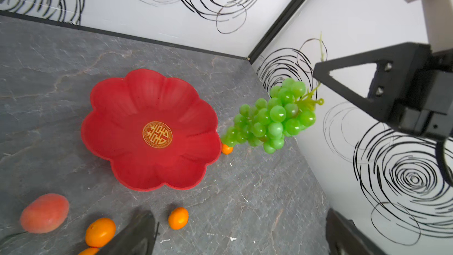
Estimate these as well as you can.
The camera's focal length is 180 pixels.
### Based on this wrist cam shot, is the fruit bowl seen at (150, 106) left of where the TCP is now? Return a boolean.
true

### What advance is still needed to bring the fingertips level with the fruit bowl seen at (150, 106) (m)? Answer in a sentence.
In the gripper's forward direction, the gap from the tips to the fruit bowl seen at (150, 106) measures 0.322 m.

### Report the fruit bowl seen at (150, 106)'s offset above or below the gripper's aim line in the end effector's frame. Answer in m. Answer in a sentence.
The up/down offset of the fruit bowl seen at (150, 106) from the tool axis, in the end effector's frame, is 0.087 m down.

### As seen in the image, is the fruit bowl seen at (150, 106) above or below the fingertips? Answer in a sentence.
In the image, the fruit bowl seen at (150, 106) is above the fingertips.

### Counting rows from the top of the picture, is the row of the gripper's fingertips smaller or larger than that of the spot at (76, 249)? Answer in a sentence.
The row number is smaller for the gripper's fingertips.

